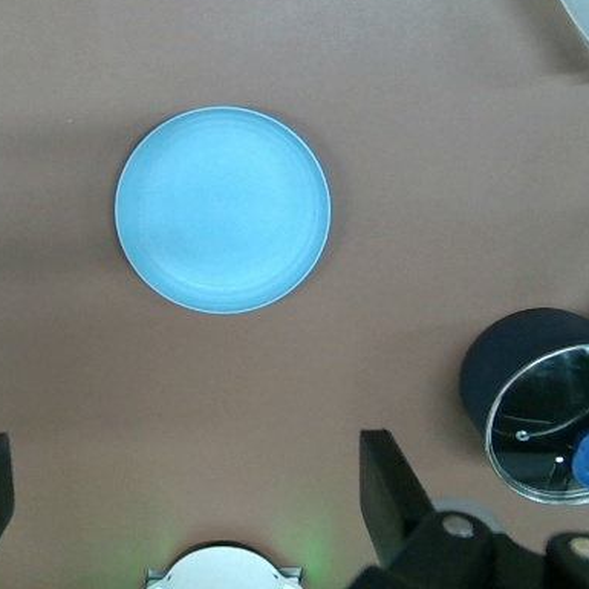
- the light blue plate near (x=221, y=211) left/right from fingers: Right 0.9 centimetres.
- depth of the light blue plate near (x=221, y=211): 57.7 centimetres.
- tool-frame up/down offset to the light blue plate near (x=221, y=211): Up 2.4 centimetres.
